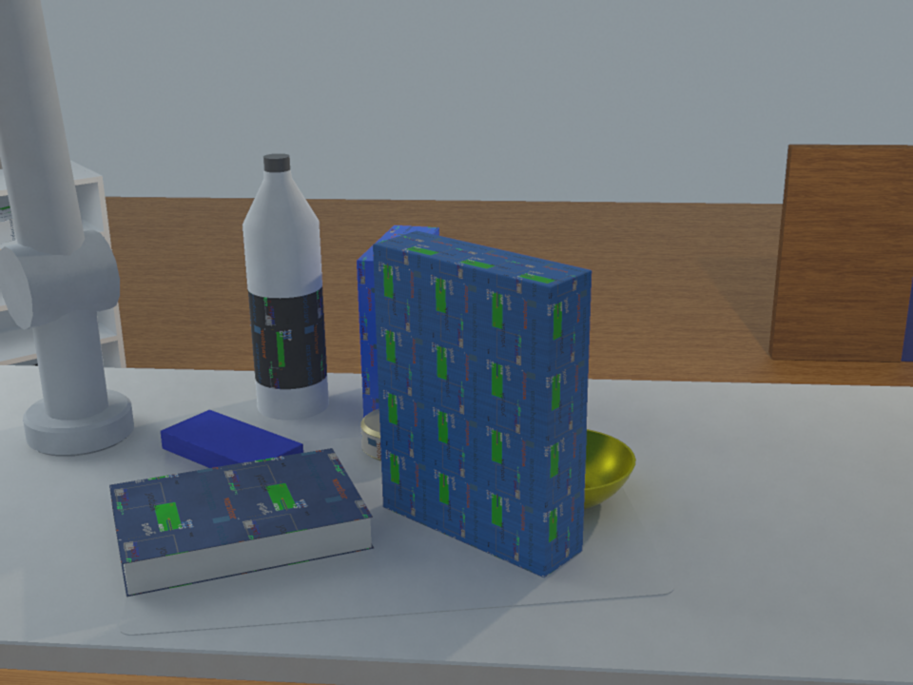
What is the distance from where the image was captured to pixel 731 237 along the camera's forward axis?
5.02 meters

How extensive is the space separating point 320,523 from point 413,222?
432.4cm

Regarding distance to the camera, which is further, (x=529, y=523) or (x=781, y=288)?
(x=781, y=288)

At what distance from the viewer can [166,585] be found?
102.8 centimetres

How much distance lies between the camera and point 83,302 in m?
1.25

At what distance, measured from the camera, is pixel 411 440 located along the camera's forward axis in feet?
3.62

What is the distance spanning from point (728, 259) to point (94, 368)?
12.386 ft

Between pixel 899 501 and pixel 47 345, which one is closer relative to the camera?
pixel 899 501

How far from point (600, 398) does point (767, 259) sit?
3.50 m

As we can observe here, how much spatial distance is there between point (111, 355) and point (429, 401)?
2285 millimetres

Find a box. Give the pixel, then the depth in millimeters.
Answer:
[223, 440], 1258 millimeters

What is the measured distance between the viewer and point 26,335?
3.09m

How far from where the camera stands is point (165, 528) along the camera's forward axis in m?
1.06

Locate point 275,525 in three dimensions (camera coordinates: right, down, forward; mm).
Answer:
(-170, 171, 1062)

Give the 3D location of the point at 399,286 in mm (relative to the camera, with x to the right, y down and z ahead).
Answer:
(-53, -52, 1054)

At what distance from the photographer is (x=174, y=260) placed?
15.716ft

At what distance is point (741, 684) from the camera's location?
35.75 inches

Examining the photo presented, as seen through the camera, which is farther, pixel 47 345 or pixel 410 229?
pixel 410 229
